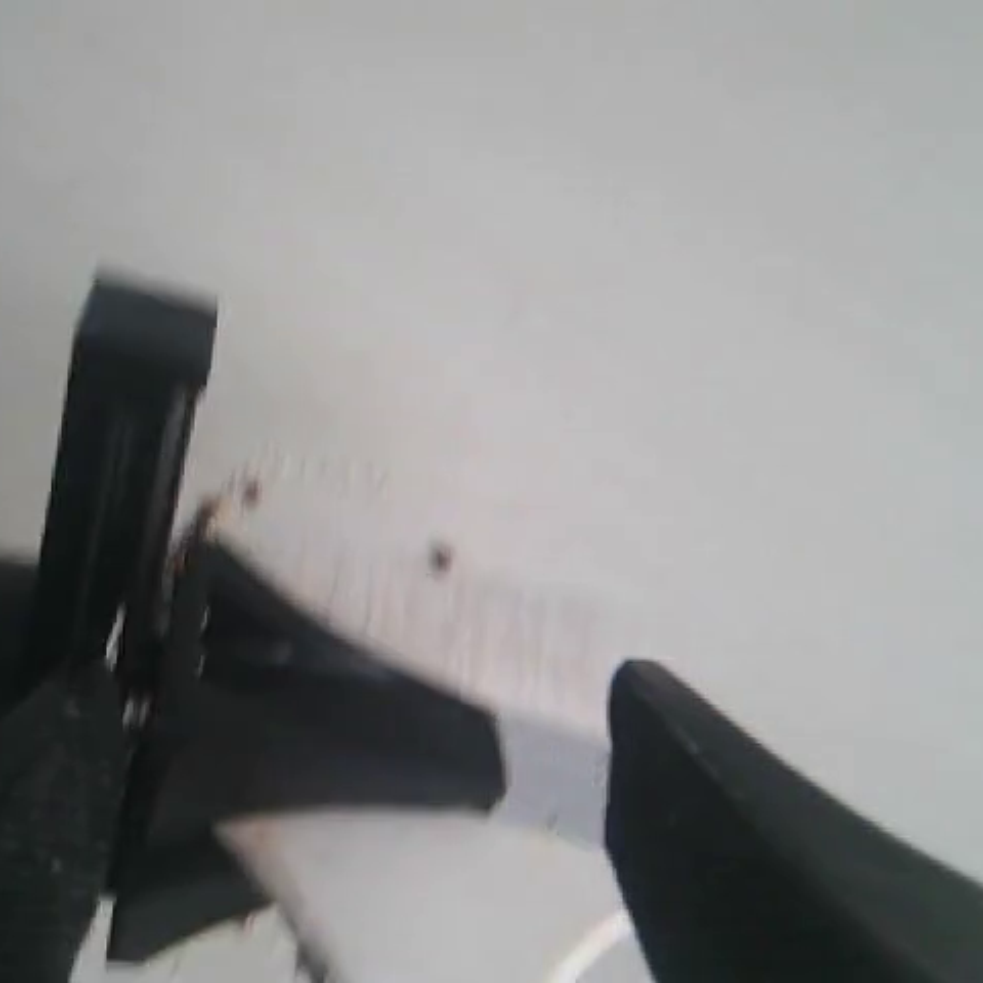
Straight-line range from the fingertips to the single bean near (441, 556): 11.2 in.
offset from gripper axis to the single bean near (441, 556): Right by 1.3 in / down by 4.1 in.
